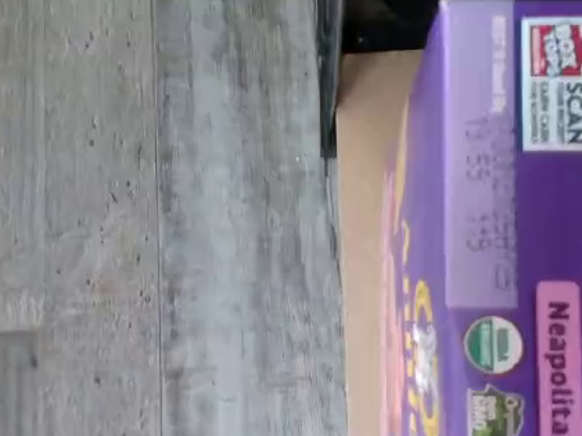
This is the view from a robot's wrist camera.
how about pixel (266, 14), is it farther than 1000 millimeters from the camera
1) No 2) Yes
1
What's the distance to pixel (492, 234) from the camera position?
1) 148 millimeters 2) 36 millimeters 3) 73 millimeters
1
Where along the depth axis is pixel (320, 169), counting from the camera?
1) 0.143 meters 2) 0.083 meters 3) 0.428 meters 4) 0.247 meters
3
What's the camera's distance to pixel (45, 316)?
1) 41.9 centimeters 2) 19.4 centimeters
1
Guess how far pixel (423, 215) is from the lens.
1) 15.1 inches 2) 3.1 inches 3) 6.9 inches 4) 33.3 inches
3
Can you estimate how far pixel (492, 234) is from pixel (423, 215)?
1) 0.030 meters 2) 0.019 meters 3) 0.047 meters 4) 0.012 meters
1
